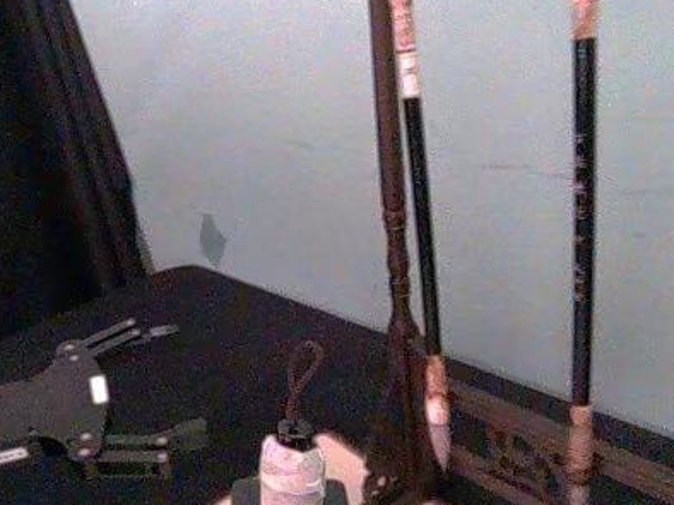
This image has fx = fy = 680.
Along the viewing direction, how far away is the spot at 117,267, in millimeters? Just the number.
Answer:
991
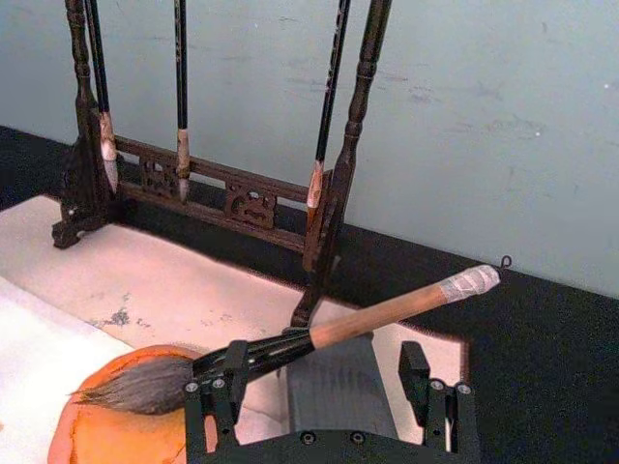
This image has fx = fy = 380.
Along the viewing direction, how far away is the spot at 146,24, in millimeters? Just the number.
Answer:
467
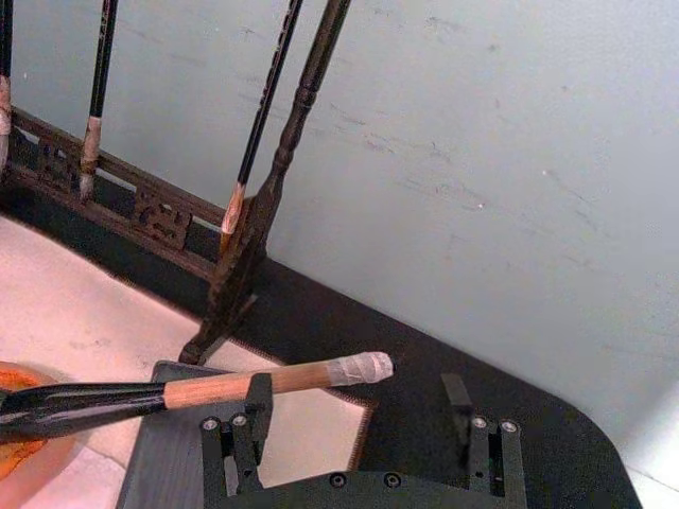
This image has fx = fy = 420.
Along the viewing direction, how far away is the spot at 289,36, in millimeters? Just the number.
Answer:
240
